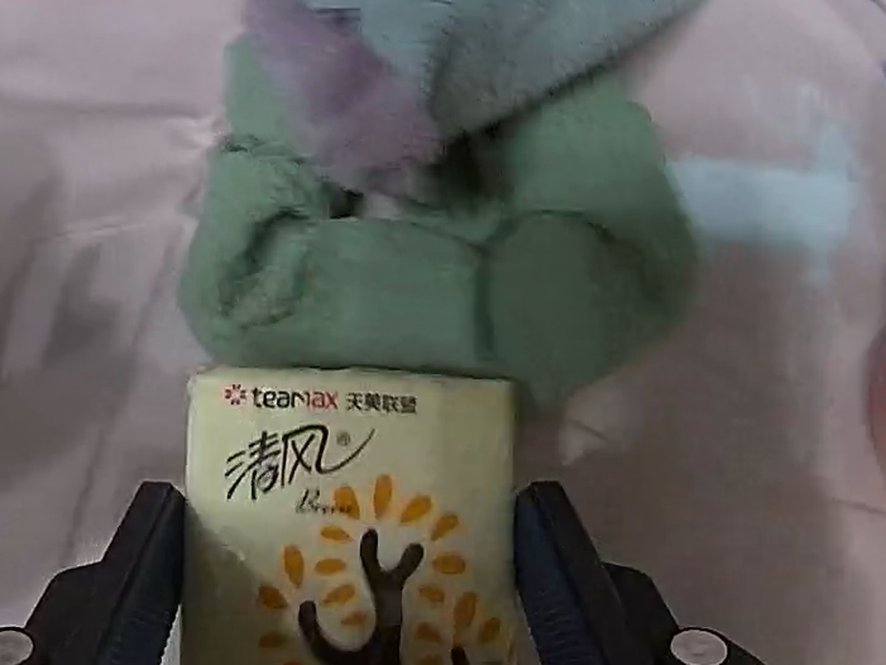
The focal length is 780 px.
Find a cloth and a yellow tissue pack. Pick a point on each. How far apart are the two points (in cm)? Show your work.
Cloth: pixel (546, 258), depth ~ 13.5 cm
Yellow tissue pack: pixel (349, 549), depth ~ 10.4 cm
Difference in the image plane ~ 5.4 cm
Depth difference = 13.5 - 10.4 = 3.1 cm
Total distance = sqrt(difference in the image plane**2 + depth difference**2) = sqrt(5.4**2 + 3.1**2) = 6.2 cm
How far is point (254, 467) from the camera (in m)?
0.11
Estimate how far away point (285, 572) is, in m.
0.10
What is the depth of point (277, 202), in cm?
14.5
